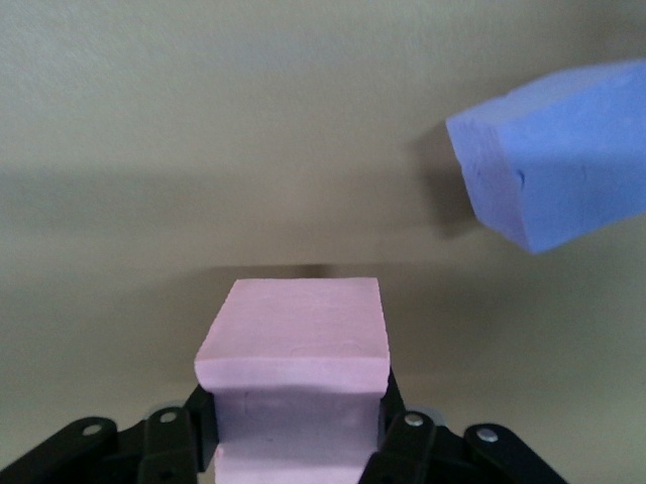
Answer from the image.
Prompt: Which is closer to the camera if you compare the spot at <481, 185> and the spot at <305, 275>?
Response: the spot at <481, 185>

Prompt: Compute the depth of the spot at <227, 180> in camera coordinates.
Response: 0.200 meters

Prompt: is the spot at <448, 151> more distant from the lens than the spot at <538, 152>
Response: yes

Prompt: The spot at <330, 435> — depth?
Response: 0.128 meters

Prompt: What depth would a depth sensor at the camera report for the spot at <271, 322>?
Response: 0.139 meters

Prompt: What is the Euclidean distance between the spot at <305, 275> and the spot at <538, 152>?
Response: 0.129 meters

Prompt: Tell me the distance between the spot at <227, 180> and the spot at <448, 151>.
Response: 0.115 meters

